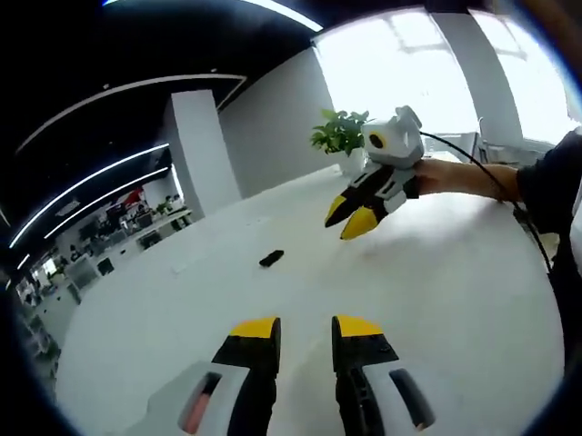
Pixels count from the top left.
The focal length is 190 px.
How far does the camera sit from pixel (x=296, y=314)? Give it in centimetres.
Looks like 17.5 centimetres.
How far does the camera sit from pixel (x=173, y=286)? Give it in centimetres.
Looks like 27.5 centimetres.
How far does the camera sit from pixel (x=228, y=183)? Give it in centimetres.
Looks like 289.5 centimetres.
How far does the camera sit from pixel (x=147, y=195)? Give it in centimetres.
Looks like 380.3 centimetres.
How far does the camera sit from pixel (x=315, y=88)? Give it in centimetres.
Looks like 226.8 centimetres.
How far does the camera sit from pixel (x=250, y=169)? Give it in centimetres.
Looks like 371.9 centimetres.
